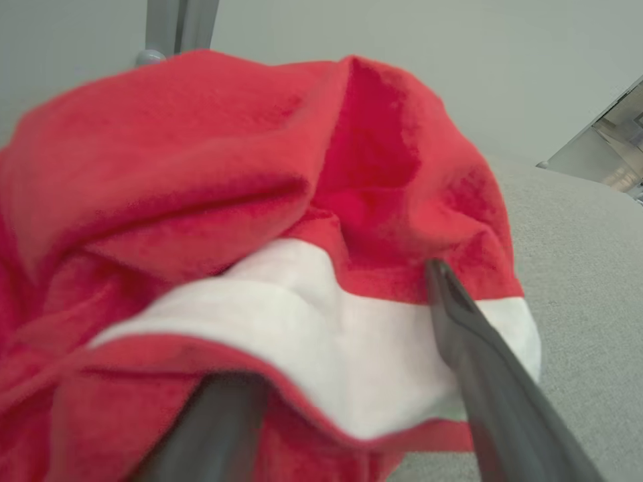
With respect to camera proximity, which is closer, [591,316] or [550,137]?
[591,316]

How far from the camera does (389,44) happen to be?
52.3 centimetres

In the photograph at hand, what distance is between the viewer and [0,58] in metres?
0.413

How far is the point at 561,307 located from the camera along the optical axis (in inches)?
9.62

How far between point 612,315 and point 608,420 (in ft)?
0.385

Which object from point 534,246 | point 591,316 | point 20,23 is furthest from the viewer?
point 20,23

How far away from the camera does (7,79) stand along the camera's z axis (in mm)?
435

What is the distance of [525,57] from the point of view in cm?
59.9

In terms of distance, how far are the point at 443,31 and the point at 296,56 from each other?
0.249m

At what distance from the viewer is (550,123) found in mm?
779

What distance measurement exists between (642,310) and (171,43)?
0.648 meters

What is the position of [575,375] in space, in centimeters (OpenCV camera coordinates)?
(17.1, 9.2, 20.5)

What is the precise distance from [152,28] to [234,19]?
0.104 metres

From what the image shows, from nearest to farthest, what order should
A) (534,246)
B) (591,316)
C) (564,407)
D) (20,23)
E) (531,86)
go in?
(564,407), (591,316), (534,246), (20,23), (531,86)

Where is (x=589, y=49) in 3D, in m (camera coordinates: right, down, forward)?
(0.553, -0.399, 0.612)

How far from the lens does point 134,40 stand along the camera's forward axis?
438mm

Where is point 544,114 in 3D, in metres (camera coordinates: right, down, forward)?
(0.547, -0.310, 0.749)

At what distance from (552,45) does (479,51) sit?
6.59 inches

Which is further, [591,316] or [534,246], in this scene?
[534,246]

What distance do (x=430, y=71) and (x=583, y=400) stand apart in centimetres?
56.7

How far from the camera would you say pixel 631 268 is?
352 millimetres

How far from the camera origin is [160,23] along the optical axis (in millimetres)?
431

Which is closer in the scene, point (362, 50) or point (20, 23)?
point (20, 23)
